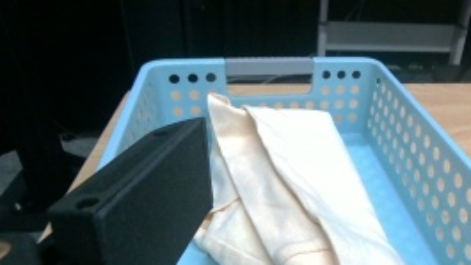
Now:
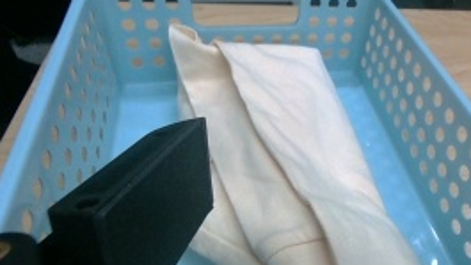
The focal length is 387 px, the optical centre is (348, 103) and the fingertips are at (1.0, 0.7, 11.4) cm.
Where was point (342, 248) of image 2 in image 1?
[345, 255]
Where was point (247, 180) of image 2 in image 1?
[267, 208]
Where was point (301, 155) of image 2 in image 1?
[312, 189]
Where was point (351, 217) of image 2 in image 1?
[355, 237]
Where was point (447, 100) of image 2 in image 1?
[444, 153]
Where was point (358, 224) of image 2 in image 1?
[361, 243]
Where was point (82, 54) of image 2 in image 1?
[138, 121]
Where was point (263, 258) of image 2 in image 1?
[279, 264]
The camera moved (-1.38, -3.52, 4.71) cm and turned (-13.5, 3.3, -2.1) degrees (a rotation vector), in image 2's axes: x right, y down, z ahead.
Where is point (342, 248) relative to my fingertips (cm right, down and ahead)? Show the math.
In image 1: (345, 255)
Lens distortion: small
Without the rotation = (345, 255) rotated by (13.5, -3.3, 2.1) degrees = (320, 157)
Disparity in y = 157 - 248 = -91 px
Pixels from centre = 157 - 103 = 54 px
Depth = (focal length * move down - pixels from centre * move ahead) / disparity = (387 * (-3.52) - 54 * 4.71) / (-91) = (-1362.24 - 254.34) / (-91) = -1616.58 / (-91) = 17.8 cm
Right of the camera = (x - centre x) * depth / focal length = (342 - 348) * 17.8 / 387 = -0.3 cm
Down from the camera = (y - centre y) * depth / focal length = (248 - 103) * 17.8 / 387 = 6.7 cm
From the fingertips = (right, down, depth) - fingertips = (-0.3, 6.7, 17.8) - (1.0, 0.7, 11.4) = (-1.3, 6.0, 6.4) cm
Is that point where the fingertips would close? no
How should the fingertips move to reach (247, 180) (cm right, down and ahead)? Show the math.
In image 1: (267, 208)
Lens distortion: small
Without the rotation = (267, 208) rotated by (13.5, -3.3, 2.1) degrees = (244, 112)
Disparity in y = 112 - 180 = -68 px
Pixels from centre = 112 - 103 = 9 px
Depth = (focal length * move down - pixels from centre * move ahead) / disparity = (387 * (-3.52) - 9 * 4.71) / (-68) = (-1362.24 - 42.39) / (-68) = -1404.63 / (-68) = 20.7 cm
Right of the camera = (x - centre x) * depth / focal length = (247 - 348) * 20.7 / 387 = -5.4 cm
Down from the camera = (y - centre y) * depth / focal length = (180 - 103) * 20.7 / 387 = 4.1 cm
From the fingertips = (right, down, depth) - fingertips = (-5.4, 4.1, 20.7) - (1.0, 0.7, 11.4) = (-6.4, 3.4, 9.3) cm
Is that point where the fingertips would close? no
